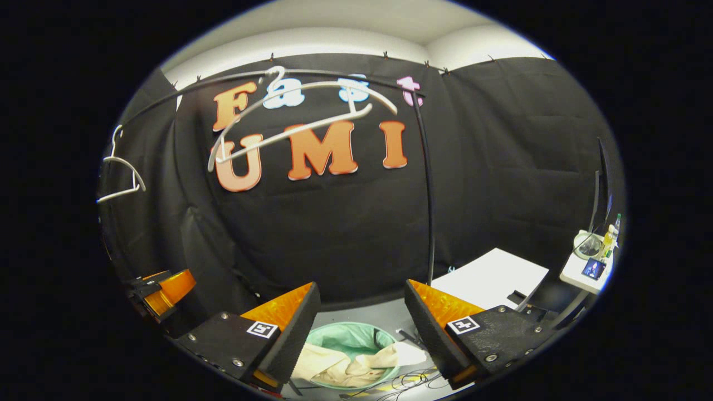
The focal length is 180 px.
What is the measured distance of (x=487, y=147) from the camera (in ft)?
3.157

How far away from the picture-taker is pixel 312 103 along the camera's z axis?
31.72 inches

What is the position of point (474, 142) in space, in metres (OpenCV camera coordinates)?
(0.869, -0.525, 1.055)

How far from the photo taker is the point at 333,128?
831mm

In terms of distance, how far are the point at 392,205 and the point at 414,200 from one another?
0.146 meters

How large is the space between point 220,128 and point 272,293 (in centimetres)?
115.8

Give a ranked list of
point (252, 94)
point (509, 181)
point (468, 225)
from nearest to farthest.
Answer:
point (252, 94)
point (509, 181)
point (468, 225)

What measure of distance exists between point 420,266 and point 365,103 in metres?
1.210

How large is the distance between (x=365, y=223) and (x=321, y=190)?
307 millimetres

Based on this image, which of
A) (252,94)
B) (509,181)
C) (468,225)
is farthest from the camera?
(468,225)

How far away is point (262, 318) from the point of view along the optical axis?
0.228 feet

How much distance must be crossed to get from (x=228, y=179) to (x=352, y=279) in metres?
0.952

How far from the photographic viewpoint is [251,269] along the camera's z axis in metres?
0.872

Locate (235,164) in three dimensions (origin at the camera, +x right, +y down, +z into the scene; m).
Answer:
(-0.636, -0.239, 0.743)

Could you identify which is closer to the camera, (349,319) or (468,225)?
(349,319)

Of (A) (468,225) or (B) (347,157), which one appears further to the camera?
(A) (468,225)

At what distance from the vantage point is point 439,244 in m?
1.158

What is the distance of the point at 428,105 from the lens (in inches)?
39.85

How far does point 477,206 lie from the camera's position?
1.132 meters

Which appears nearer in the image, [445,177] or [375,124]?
[375,124]

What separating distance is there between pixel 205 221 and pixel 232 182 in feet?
0.940

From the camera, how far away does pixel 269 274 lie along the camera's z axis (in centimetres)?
88.6

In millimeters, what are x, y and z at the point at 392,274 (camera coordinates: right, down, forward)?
(219, 508, 1044)
